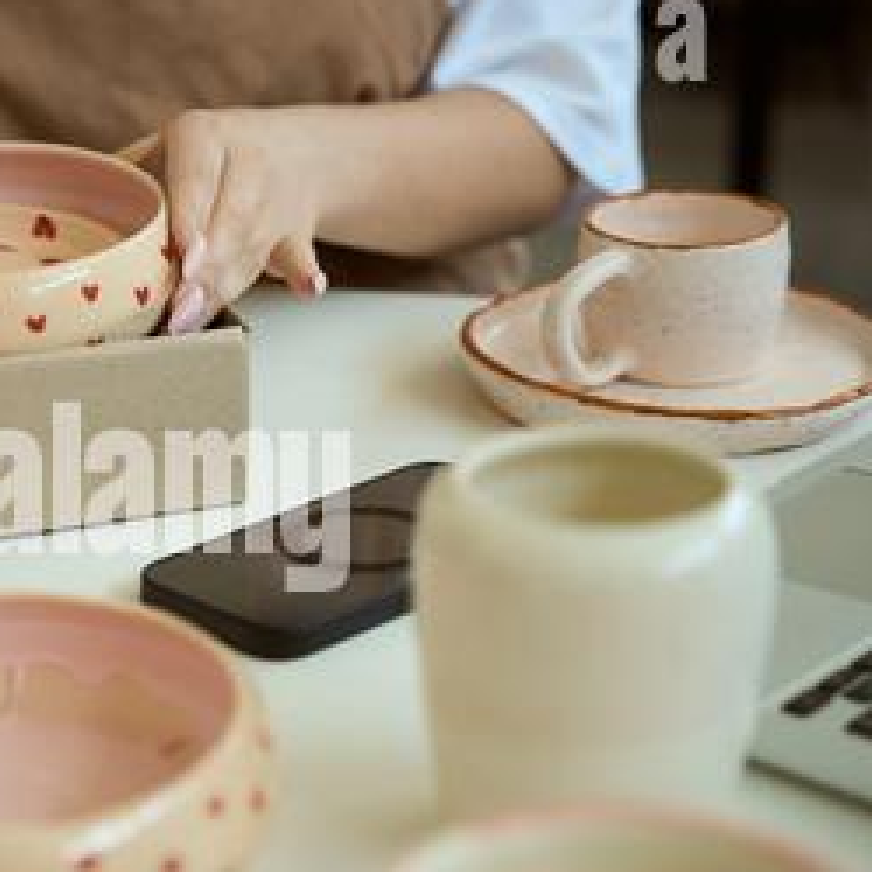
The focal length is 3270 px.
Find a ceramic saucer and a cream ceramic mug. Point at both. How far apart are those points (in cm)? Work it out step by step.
Ceramic saucer: at (716, 414), depth: about 111.6 cm
Cream ceramic mug: at (590, 621), depth: about 82.3 cm
Offset in the image plane: about 10.3 cm
Depth offset = 111.6 - 82.3 = 29.3 cm
Total distance = sqrt(offset in the image plane^2 + depth offset^2) = sqrt(10.3^2 + 29.3^2) = 31.1 cm
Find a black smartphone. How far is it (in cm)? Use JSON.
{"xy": [302, 572], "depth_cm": 103.1}
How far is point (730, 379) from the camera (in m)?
1.160
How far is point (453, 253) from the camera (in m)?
1.419
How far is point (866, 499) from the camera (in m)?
1.079
